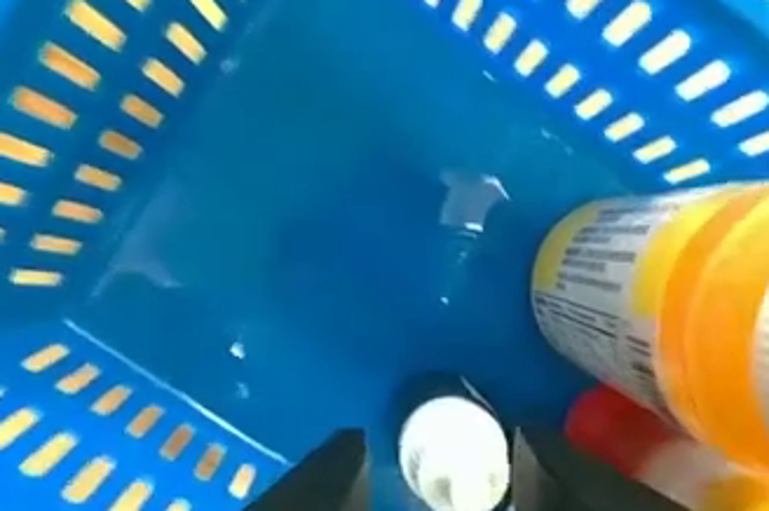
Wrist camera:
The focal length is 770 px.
> Pulling a string tight with the yellow-and-white bottle at column 742, row 355 as the anchor and the small white ball at column 453, row 458 as the far end, which way does it stretch in the image, left or right?
left
> To avoid crossing, the arm entering from the image's left edge should take which object, the yellow-and-white bottle at column 742, row 355 or the small white ball at column 453, row 458?
the small white ball
> To focus on the small white ball at column 453, row 458 instead of the yellow-and-white bottle at column 742, row 355, should a photographer set the lens farther or nearer?
farther
